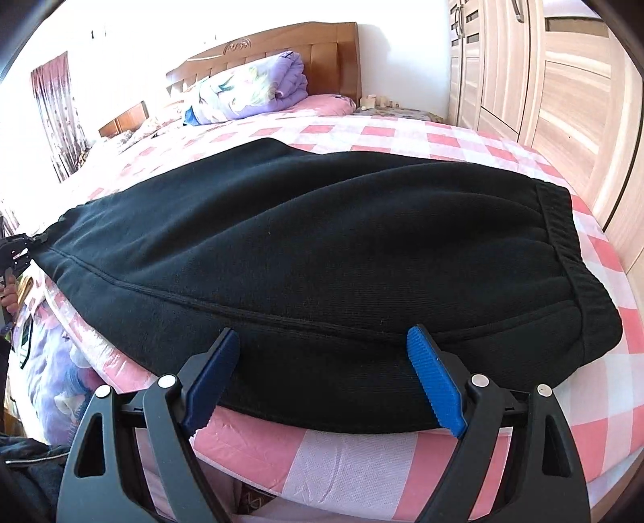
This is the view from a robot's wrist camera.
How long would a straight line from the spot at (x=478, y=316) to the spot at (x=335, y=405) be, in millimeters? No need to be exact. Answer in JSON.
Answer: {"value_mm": 90}
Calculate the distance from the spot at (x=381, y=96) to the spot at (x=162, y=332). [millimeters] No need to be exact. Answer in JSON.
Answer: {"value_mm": 1856}
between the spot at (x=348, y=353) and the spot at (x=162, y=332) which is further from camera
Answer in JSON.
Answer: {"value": "spot at (x=162, y=332)"}
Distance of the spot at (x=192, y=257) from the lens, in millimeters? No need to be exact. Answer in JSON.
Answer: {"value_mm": 170}
